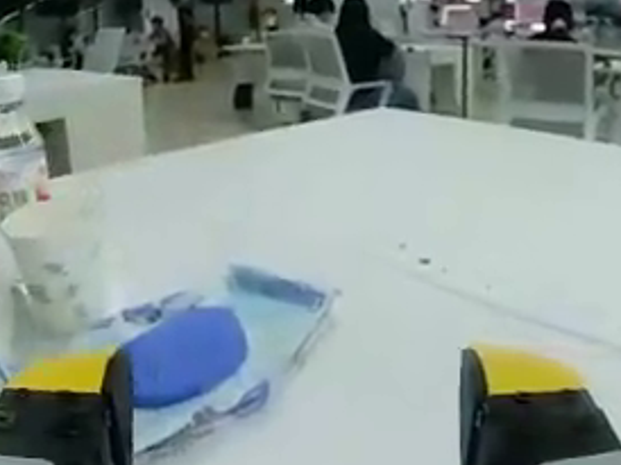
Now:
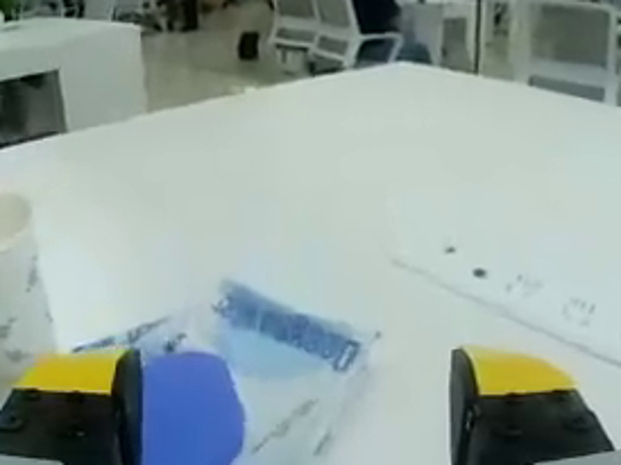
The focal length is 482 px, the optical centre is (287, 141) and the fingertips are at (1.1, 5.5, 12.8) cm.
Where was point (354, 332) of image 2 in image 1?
[323, 289]
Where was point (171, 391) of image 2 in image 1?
[190, 330]
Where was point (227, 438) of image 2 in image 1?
[234, 355]
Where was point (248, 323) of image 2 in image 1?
[249, 290]
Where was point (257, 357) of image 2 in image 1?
[256, 309]
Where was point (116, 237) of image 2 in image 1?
[144, 243]
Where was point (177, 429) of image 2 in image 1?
[199, 350]
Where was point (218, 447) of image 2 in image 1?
[227, 361]
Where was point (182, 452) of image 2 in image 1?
[198, 364]
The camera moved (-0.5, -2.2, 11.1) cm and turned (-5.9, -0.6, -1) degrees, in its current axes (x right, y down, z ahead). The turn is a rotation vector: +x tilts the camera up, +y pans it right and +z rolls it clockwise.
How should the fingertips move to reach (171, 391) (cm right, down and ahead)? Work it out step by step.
Same point in image 1: (190, 330)
Lens distortion: too large to triangulate
Depth ≈ 19.0 cm
Right of the camera ≈ -5.2 cm
Down from the camera ≈ 11.2 cm
Offset = (right, down, depth) - fingertips = (-5.2, 11.2, 19.0) - (1.1, 5.5, 12.8) = (-6.3, 5.7, 6.2) cm
If I closed now, would that point be between the fingertips? no
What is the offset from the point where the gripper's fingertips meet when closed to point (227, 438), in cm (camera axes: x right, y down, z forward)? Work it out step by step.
Same point in image 1: (234, 355)
Lens distortion: too large to triangulate
Depth ≈ 16.3 cm
Right of the camera ≈ -2.4 cm
Down from the camera ≈ 11.8 cm
Offset = (right, down, depth) - fingertips = (-2.4, 11.8, 16.3) - (1.1, 5.5, 12.8) = (-3.5, 6.3, 3.5) cm
If I closed now, would that point be between the fingertips? no
